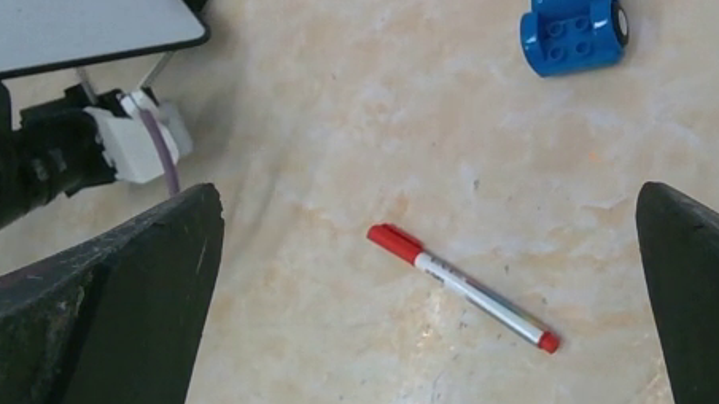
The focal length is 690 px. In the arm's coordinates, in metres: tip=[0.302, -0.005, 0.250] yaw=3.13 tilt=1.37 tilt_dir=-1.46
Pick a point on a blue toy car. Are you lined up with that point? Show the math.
Blue toy car: at (573, 27)
Where the gripper would land if lowered vertically: (675, 339)
Error right in the picture ≈ -0.028 m
Error up in the picture ≈ 0.174 m
Picture right, in the arm's axes = (cos(yaw), sin(yaw)) = (cos(3.13), sin(3.13)) = (-1.000, 0.012)
Picture up, in the arm's axes = (-sin(yaw), cos(yaw)) = (-0.012, -1.000)
Move = error right × picture right + error up × picture up = -0.028 × (-1.000, 0.012) + 0.174 × (-0.012, -1.000) = (0.026, -0.174) m
Goal = tip + move = (0.302, -0.005) + (0.026, -0.174) = (0.328, -0.179) m
Length of the move = √(0.026² + (-0.174)²) = 0.176 m
Lined up (within 0.02 m)? 0.176 ≥ 0.02, so no
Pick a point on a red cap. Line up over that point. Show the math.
Red cap: at (390, 237)
Where the gripper would land if lowered vertically: (675, 339)
Error right in the picture ≈ -0.162 m
Error up in the picture ≈ 0.069 m
Picture right, in the arm's axes = (cos(yaw), sin(yaw)) = (cos(3.13), sin(3.13)) = (-1.000, 0.012)
Picture up, in the arm's axes = (-sin(yaw), cos(yaw)) = (-0.012, -1.000)
Move = error right × picture right + error up × picture up = -0.162 × (-1.000, 0.012) + 0.069 × (-0.012, -1.000) = (0.161, -0.071) m
Goal = tip + move = (0.302, -0.005) + (0.161, -0.071) = (0.463, -0.076) m
Length of the move = √(0.161² + (-0.071)²) = 0.176 m
Lined up to begin with (within 0.02 m)? 0.176 ≥ 0.02, so no
